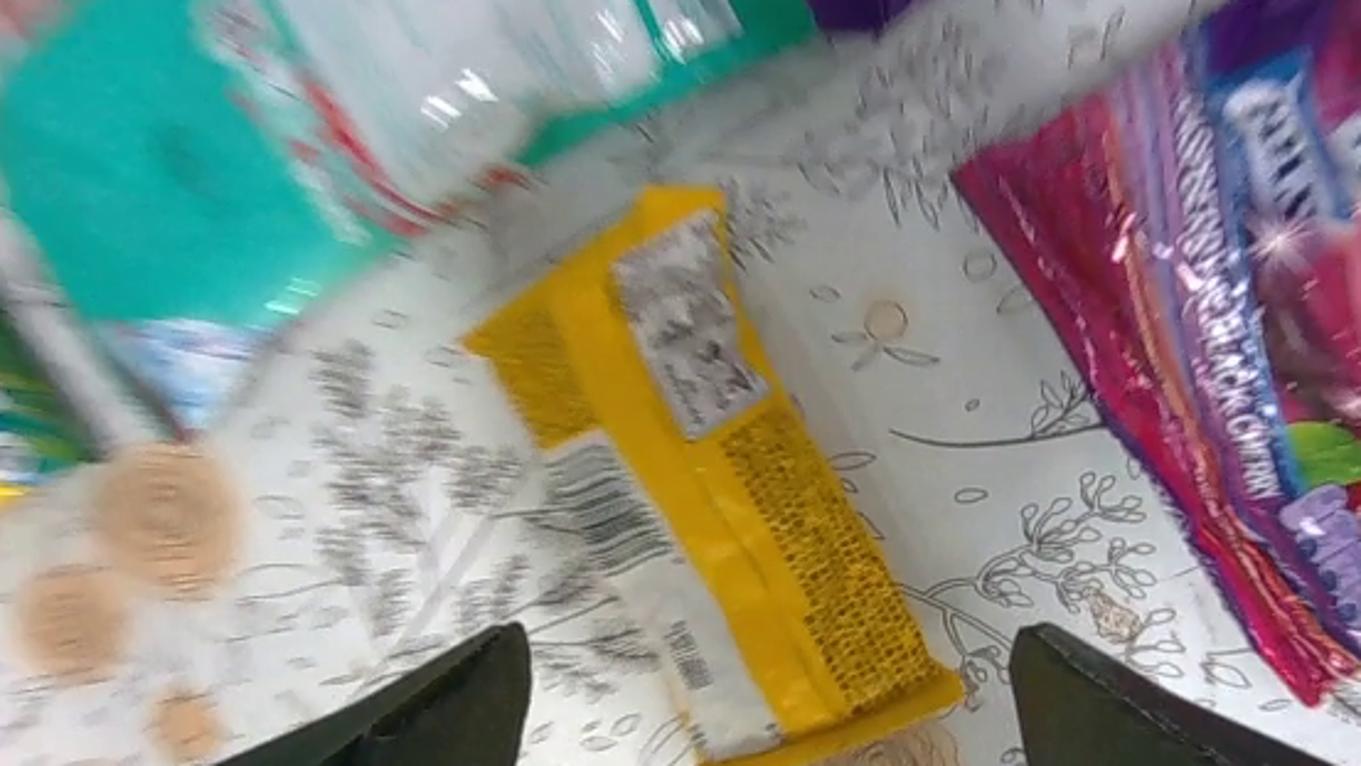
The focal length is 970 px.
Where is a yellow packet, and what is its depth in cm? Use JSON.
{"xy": [697, 486], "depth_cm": 19.1}
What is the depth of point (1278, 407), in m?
0.175
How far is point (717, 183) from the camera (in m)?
0.203
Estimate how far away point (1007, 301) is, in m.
0.202
